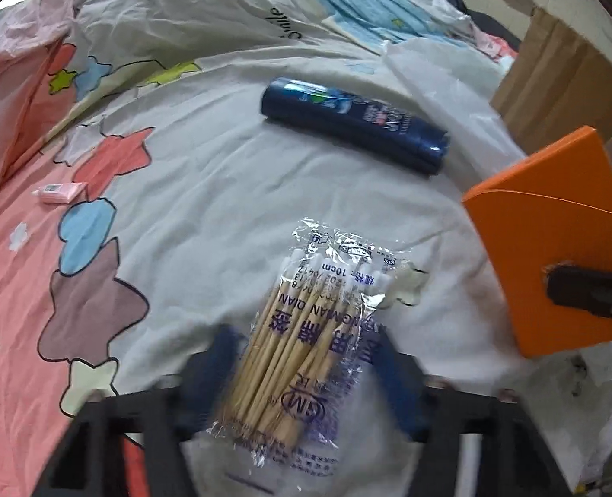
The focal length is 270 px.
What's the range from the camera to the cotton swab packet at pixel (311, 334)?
approx. 10.7 centimeters

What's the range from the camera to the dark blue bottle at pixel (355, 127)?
approx. 15.9 centimeters

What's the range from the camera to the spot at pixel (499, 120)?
approx. 13.7 centimeters

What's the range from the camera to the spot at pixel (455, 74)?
approx. 21.7 centimeters

